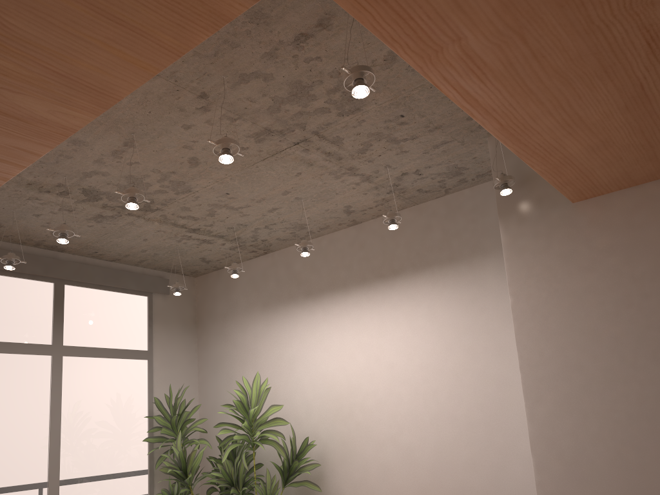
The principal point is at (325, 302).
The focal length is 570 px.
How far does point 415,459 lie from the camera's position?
463 centimetres

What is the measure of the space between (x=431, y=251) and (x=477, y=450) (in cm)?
164

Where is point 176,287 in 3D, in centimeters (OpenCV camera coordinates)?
(-143, -15, 548)

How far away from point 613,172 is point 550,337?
987mm

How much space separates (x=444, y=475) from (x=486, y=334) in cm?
115

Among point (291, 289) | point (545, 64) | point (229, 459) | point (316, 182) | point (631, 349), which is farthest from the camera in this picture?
point (291, 289)

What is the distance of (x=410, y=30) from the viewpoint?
1766mm

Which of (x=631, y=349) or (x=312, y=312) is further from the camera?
(x=312, y=312)

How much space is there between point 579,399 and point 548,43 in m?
2.07

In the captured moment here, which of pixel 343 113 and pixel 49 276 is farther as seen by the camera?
pixel 49 276

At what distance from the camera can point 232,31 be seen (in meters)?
2.60

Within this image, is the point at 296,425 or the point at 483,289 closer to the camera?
the point at 483,289

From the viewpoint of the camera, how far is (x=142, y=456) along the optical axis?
5.76m

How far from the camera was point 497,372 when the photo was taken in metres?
4.28

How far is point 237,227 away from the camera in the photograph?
16.9 feet

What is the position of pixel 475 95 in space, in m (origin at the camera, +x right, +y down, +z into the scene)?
(0.57, -0.79, 2.15)

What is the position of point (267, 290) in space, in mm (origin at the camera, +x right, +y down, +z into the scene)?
(-613, -130, 5944)

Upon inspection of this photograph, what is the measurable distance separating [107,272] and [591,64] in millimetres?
4951

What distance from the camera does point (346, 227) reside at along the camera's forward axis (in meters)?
5.34

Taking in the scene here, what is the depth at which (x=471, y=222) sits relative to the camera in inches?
180

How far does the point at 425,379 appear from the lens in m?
4.66

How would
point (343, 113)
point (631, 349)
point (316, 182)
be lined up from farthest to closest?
point (316, 182)
point (343, 113)
point (631, 349)

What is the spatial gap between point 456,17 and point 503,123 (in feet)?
2.48
